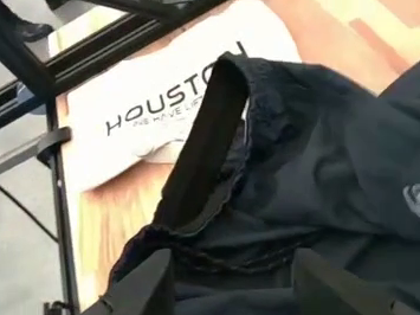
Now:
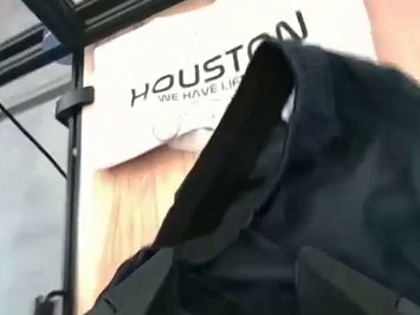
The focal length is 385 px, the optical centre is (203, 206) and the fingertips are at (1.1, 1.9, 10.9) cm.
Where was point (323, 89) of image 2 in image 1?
[271, 89]
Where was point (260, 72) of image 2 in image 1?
[223, 82]
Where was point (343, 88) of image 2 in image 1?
[286, 87]
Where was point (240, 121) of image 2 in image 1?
[210, 125]
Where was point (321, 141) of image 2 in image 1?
[276, 130]
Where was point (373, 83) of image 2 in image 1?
[308, 79]
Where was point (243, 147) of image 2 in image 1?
[214, 146]
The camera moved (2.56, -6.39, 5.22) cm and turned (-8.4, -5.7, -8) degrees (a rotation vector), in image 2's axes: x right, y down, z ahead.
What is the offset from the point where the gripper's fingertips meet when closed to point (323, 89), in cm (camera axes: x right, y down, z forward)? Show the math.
Match in image 1: (271, 89)
Lens distortion: small
Corrected for the turn = (271, 89) rotated by (8.4, 5.7, 8) degrees = (338, 35)
Disparity in y = 35 − 89 = -54 px
Pixels from centre = 35 − 206 = -171 px
Depth = (focal length × move down − pixels from centre × move ahead) ÷ disparity = (385 × (-6.39) − (-171) × 5.22) ÷ (-54) = (-2460.15 − (-892.62)) ÷ (-54) = -1567.53 ÷ (-54) = 29.0 cm
Right of the camera = (x − centre x) × depth ÷ focal length = (323 − 203) × 29.0 ÷ 385 = 9.0 cm
Down from the camera = (y − centre y) × depth ÷ focal length = (89 − 206) × 29.0 ÷ 385 = -8.8 cm
Offset = (right, down, depth) − fingertips = (9.0, -8.8, 29.0) − (1.1, 1.9, 10.9) = (7.9, -10.7, 18.1) cm
Is that point where the fingertips would close? no
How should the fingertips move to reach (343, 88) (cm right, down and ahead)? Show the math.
Match in image 1: (286, 87)
Lens distortion: small
Corrected for the turn = (286, 87) rotated by (8.4, 5.7, 8) degrees = (355, 34)
Disparity in y = 34 − 88 = -54 px
Pixels from centre = 34 − 206 = -172 px
Depth = (focal length × move down − pixels from centre × move ahead) ÷ disparity = (385 × (-6.39) − (-172) × 5.22) ÷ (-54) = (-2460.15 − (-897.84)) ÷ (-54) = -1562.31 ÷ (-54) = 28.9 cm
Right of the camera ≈ 10.6 cm
Down from the camera ≈ -9.0 cm
Offset = (right, down, depth) − fingertips = (10.6, -9.0, 28.9) − (1.1, 1.9, 10.9) = (9.5, -10.9, 18.0) cm
Is that point where the fingertips would close? no
